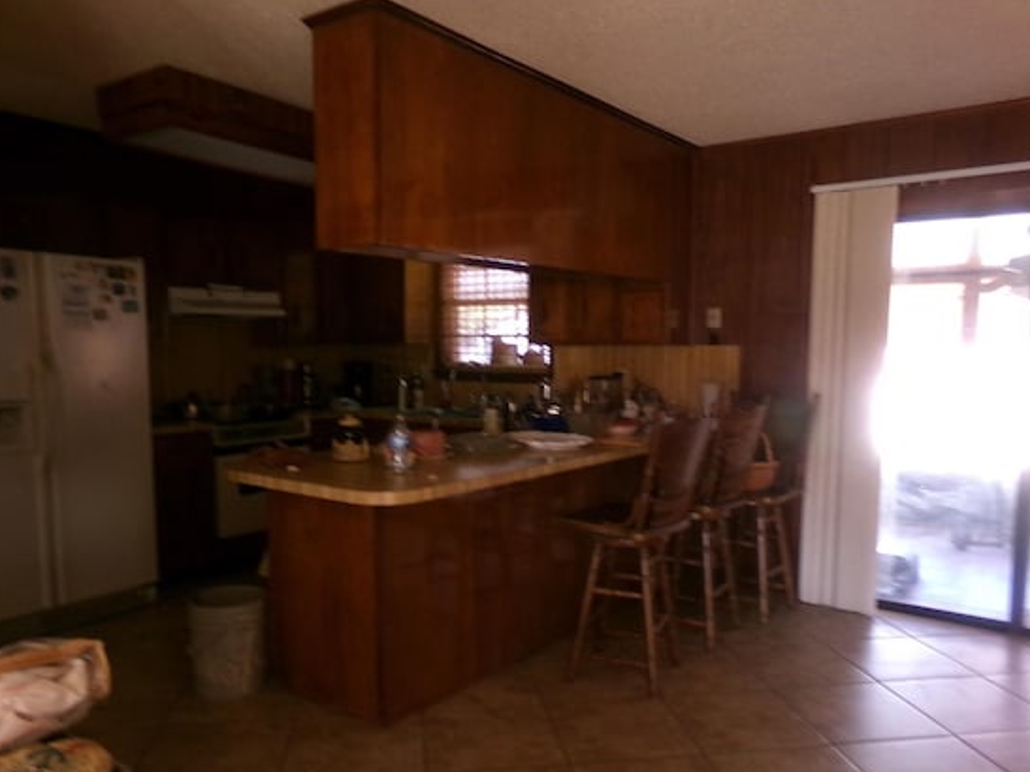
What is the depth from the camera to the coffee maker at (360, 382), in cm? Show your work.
Edges: (361, 360), (361, 405)
Real span parallel to the image plane: about 34.8 cm
Span in the image = 405 - 360 = 45 px
Focal length: about 770 px
Depth = focal length * real span / span in the image = 770 * 34.8 / 45 = 595.5 cm
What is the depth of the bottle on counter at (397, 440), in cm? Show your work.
Edges: (396, 416), (403, 471)
Real span parallel to the image plane: about 21.1 cm
Span in the image = sqrt((403 - 396)^2 + (471 - 416)^2) = 55 px
Depth = focal length * real span / span in the image = 770 * 21.1 / 55 = 295.4 cm
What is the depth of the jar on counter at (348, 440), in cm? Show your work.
Edges: (350, 413), (350, 462)
Real span parallel to the image plane: about 19.3 cm
Span in the image = 462 - 413 = 49 px
Depth = focal length * real span / span in the image = 770 * 19.3 / 49 = 303.3 cm
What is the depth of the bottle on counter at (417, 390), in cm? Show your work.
Edges: (415, 374), (416, 411)
Real span parallel to the image plane: about 28.1 cm
Span in the image = sqrt((416 - 415)^2 + (411 - 374)^2) = 37 px
Depth = focal length * real span / span in the image = 770 * 28.1 / 37 = 584.8 cm
